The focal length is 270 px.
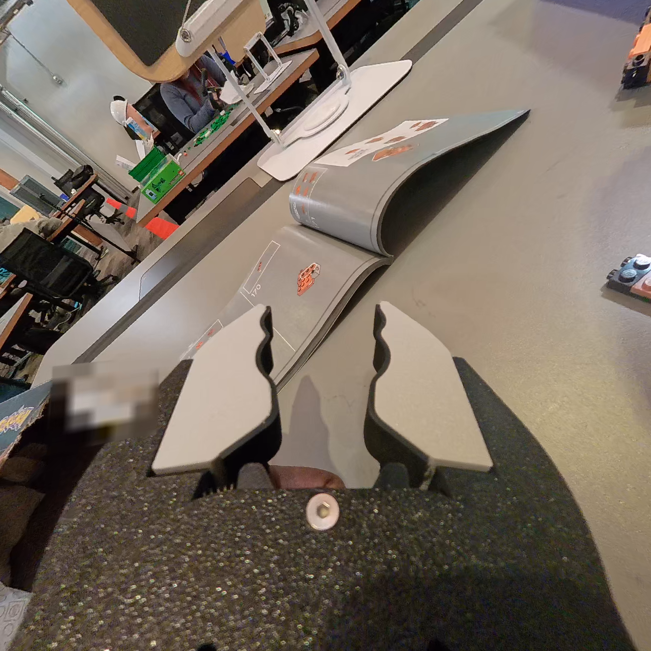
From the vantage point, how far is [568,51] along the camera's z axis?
0.218m

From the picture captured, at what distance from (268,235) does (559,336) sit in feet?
0.934

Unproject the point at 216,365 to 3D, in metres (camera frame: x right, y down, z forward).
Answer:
(-0.035, 0.013, 0.088)

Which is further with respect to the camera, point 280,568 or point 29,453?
point 29,453

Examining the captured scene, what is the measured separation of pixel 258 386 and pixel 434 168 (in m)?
0.240

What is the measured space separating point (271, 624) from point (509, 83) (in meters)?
0.361

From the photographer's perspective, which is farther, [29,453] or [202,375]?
[29,453]

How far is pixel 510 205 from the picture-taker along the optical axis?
0.175 metres

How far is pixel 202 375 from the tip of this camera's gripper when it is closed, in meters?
0.074

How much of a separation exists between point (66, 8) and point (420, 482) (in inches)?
289.45

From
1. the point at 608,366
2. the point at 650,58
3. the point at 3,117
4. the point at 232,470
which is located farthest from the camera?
the point at 3,117

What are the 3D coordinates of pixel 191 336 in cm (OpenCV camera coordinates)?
(-14.4, 1.1, 29.3)

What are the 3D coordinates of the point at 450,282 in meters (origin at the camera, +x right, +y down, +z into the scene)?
(0.077, -0.026, 0.168)

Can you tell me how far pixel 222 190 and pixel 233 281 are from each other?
286mm

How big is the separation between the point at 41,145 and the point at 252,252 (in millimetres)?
7454

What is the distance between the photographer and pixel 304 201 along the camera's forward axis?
241 millimetres

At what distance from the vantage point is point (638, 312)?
0.116m

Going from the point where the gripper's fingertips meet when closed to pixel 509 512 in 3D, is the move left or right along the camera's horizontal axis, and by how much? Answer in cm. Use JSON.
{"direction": "right", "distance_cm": 3.6}

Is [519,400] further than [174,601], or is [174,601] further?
[519,400]

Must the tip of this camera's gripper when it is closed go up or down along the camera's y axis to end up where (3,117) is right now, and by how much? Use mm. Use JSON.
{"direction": "up", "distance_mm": 3432}

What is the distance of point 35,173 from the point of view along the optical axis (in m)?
4.962

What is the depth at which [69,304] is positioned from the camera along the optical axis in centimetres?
399.3

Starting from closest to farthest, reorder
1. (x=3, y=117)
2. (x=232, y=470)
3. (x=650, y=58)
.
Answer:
(x=232, y=470)
(x=650, y=58)
(x=3, y=117)

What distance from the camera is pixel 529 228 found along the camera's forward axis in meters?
0.160

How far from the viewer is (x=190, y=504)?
0.051m

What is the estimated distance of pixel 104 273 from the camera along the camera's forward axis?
420.4 cm

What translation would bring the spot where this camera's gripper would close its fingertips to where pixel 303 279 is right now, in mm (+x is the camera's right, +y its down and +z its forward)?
(-17, -28, 76)
